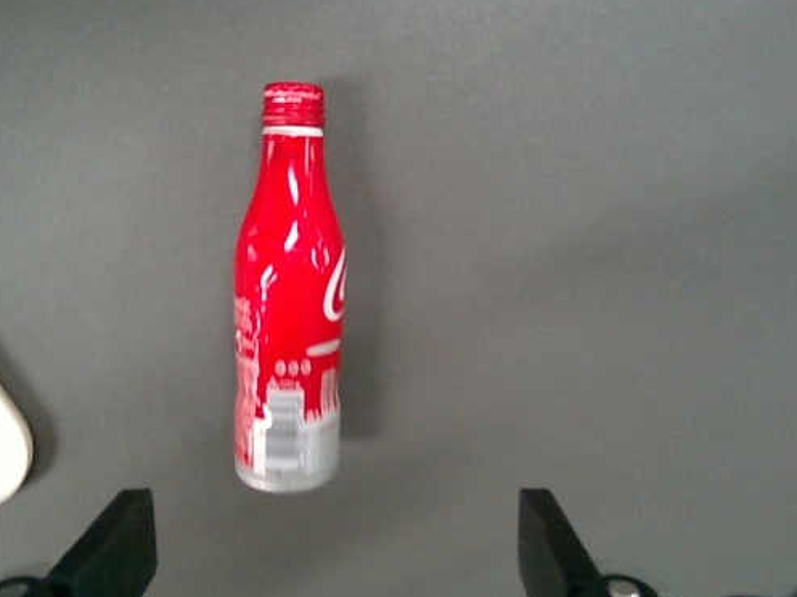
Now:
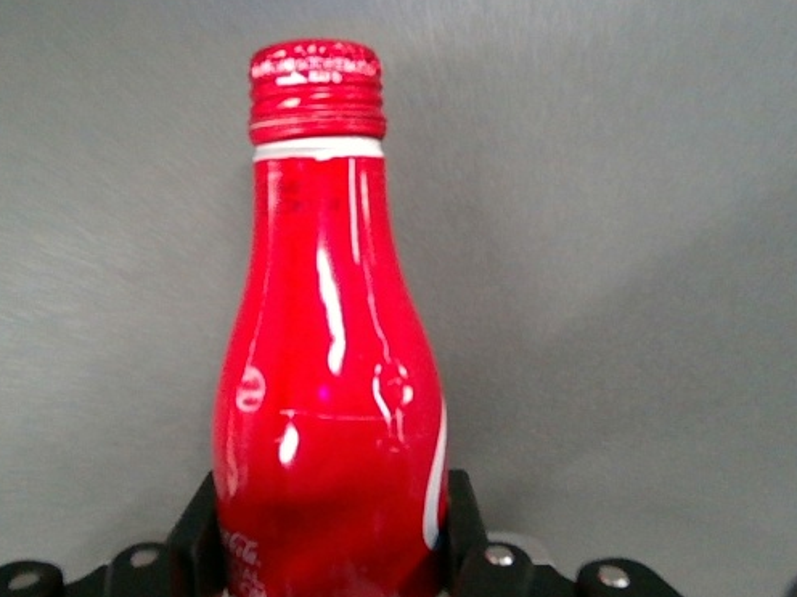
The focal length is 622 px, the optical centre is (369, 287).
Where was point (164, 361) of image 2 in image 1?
[183, 214]
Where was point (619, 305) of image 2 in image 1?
[443, 203]
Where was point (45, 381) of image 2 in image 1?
[115, 220]
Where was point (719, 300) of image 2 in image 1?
[500, 205]
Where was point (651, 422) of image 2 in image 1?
[458, 273]
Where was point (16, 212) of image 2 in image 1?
[104, 121]
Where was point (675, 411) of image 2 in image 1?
[472, 267]
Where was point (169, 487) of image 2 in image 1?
[181, 287]
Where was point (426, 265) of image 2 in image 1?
[335, 171]
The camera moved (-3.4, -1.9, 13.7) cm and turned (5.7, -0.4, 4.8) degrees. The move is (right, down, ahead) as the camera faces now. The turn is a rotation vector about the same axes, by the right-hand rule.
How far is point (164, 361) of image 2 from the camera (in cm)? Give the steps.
Match in image 1: (183, 214)
Lens distortion: small
Without the rotation = (183, 214) rotated by (-5.7, 0.4, -4.8) degrees = (186, 292)
Shift in y = 292 - 361 = -69 px
Pixels from centre = 292 - 287 = 5 px
Depth = (focal length * move down - pixels from centre * move ahead) / shift = (622 * (-1.9) - 5 * 13.7) / (-69) = (-1181.8 - 68.5) / (-69) = -1250.3 / (-69) = 18.1 cm
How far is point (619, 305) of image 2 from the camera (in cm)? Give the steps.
Match in image 1: (443, 203)
Lens distortion: small
Without the rotation = (443, 203) rotated by (-5.7, 0.4, -4.8) degrees = (442, 259)
Shift in x = 442 - 619 = -177 px
Pixels from centre = 442 - 369 = 73 px
Depth = (focal length * move right - pixels from centre * move ahead) / shift = (622 * (-3.4) - 73 * 13.7) / (-177) = (-2114.8 - 1000.1) / (-177) = -3114.9 / (-177) = 17.6 cm
